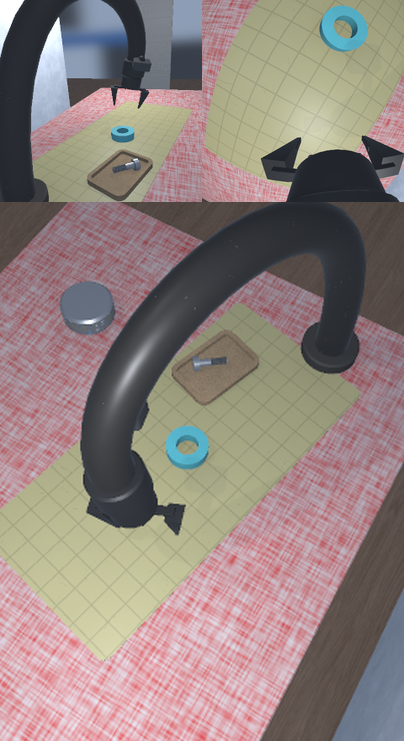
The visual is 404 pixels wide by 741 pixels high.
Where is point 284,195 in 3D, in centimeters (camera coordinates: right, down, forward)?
(-4.9, 20.8, 23.2)

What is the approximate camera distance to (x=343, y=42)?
140mm

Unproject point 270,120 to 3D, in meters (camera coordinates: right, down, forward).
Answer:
(-0.048, 0.028, 0.183)

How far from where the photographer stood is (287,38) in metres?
0.155

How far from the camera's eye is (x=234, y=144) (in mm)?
193

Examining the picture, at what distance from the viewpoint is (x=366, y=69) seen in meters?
0.167

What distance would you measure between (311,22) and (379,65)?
12.0cm

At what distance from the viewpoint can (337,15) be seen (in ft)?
0.428

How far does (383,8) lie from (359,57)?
4.11 inches

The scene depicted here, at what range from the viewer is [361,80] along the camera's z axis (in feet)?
0.562

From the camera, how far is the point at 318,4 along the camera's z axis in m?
0.142

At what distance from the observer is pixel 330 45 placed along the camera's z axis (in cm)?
14.7

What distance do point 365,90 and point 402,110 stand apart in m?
0.099

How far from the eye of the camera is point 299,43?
0.157 meters

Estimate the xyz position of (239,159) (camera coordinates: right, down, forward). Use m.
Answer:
(-0.120, 0.106, 0.201)
